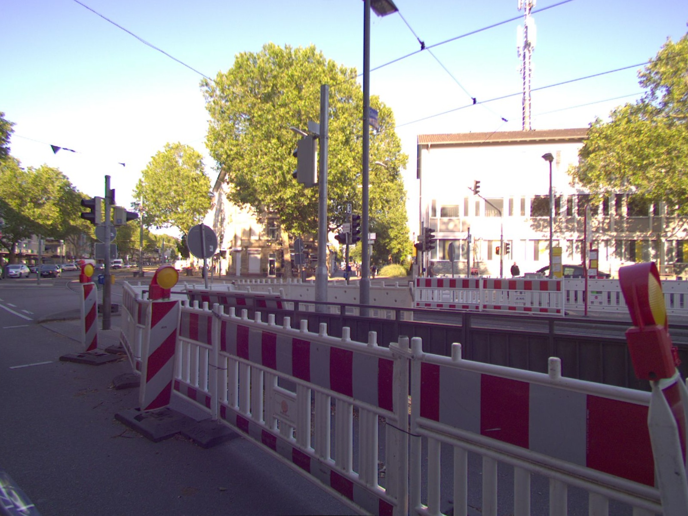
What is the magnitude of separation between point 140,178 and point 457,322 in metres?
60.3

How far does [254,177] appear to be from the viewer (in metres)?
36.5

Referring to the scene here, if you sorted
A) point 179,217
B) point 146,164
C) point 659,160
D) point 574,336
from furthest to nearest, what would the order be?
point 146,164, point 179,217, point 659,160, point 574,336

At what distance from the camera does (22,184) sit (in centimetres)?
6194

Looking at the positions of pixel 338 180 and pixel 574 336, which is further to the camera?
pixel 338 180

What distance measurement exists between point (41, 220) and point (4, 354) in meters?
68.8

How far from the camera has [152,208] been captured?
193ft

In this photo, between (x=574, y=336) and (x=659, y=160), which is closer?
(x=574, y=336)

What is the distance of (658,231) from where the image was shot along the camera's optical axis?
3581 centimetres

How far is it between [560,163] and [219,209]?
54.6 meters

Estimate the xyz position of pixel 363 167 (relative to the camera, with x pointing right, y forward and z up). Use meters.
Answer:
(0.22, 4.88, 0.99)

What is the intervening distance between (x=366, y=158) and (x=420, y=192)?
1602 inches

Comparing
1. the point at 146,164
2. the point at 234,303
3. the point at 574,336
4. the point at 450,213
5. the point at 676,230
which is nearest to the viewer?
the point at 234,303

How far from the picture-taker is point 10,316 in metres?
12.3

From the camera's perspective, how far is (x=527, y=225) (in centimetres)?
3734

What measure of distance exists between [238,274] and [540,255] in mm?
34715

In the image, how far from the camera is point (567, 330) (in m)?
10.6

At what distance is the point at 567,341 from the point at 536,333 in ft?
3.02

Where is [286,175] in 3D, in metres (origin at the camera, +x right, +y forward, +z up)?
(-5.05, 37.16, 6.98)

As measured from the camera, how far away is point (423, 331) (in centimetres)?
1009

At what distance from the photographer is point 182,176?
189 feet

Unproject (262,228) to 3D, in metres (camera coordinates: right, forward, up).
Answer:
(-10.24, 53.52, 3.60)
